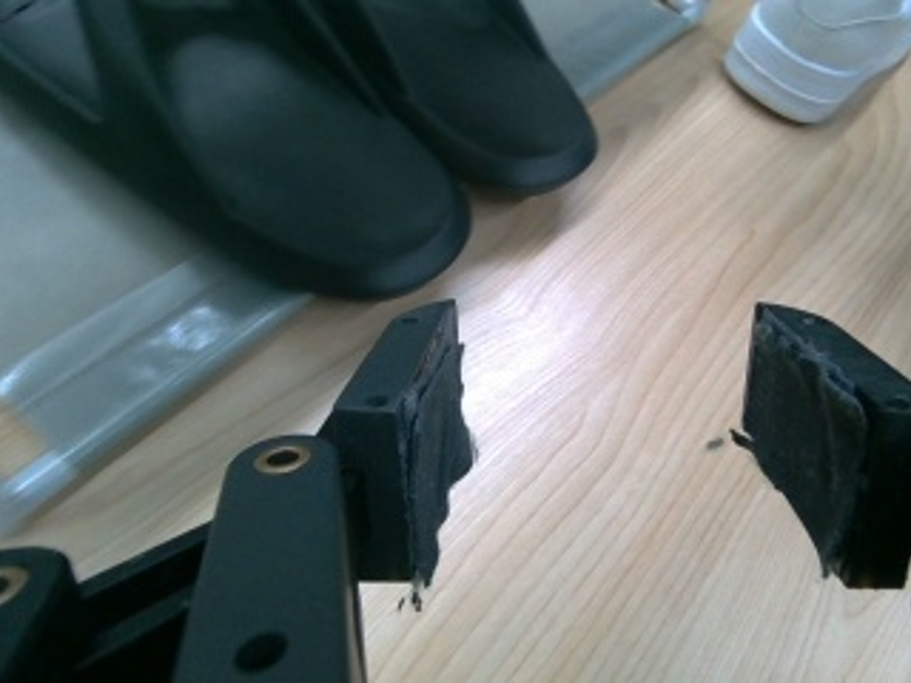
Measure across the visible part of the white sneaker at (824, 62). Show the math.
Physical size ≈ 11.1 cm
Opposite edges: (724, 62), (895, 62)
Apparent size = 895 - 724 = 171 px
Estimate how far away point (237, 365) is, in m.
0.230
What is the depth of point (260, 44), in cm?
26.8
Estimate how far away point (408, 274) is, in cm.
22.8
